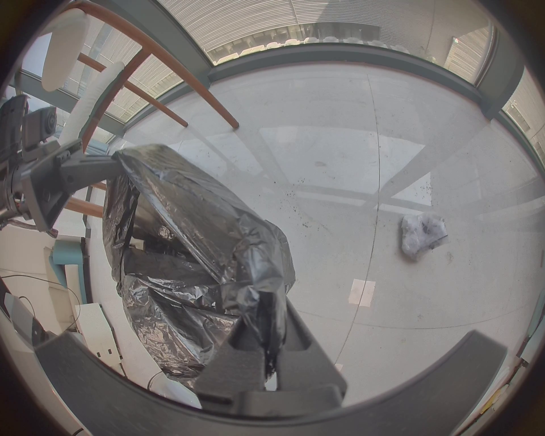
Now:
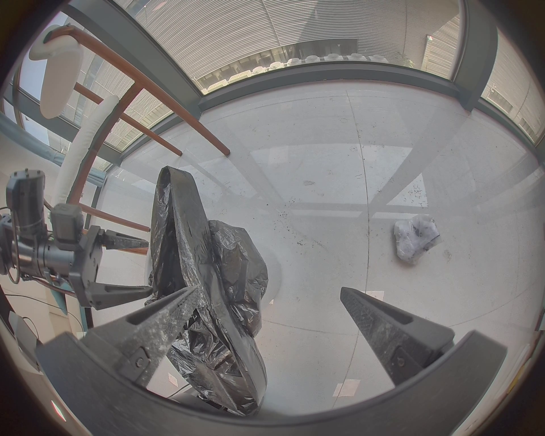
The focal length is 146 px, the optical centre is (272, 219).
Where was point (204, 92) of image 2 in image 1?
[215, 63]
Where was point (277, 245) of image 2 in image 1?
[281, 225]
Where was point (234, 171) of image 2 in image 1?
[242, 145]
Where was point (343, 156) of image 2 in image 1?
[358, 140]
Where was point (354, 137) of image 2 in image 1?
[371, 123]
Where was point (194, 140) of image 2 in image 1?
[201, 111]
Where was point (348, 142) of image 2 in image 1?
[365, 127]
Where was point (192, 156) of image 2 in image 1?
[198, 128]
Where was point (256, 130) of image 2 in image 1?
[268, 105]
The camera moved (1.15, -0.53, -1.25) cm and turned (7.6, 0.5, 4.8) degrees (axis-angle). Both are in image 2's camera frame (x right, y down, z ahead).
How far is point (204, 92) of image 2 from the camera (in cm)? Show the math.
Match in image 1: (215, 63)
Lens distortion: too large to triangulate
Depth ≈ 66.4 cm
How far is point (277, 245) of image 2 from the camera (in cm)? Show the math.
Match in image 1: (281, 225)
Lens distortion: small
Corrected for the turn = (281, 225) rotated by (-7.6, -0.5, -4.8) degrees = (281, 244)
Shift in x = 281 - 277 = 4 px, too small to triangulate
Depth ≈ 39.7 cm
